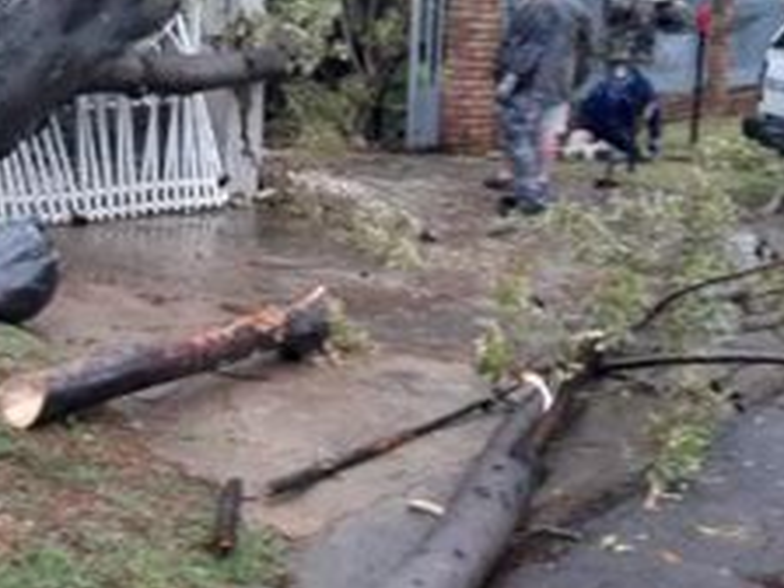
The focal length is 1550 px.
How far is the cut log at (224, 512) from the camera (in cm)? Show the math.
Edges: (235, 477), (220, 557)
True size: about 23.5 cm
Apparent size = sqrt((235 - 220)^2 + (557 - 477)^2) = 81 px
Distance from the camera = focal length * true size / apparent size = 1550 * 23.5 / 81 = 449.7 cm
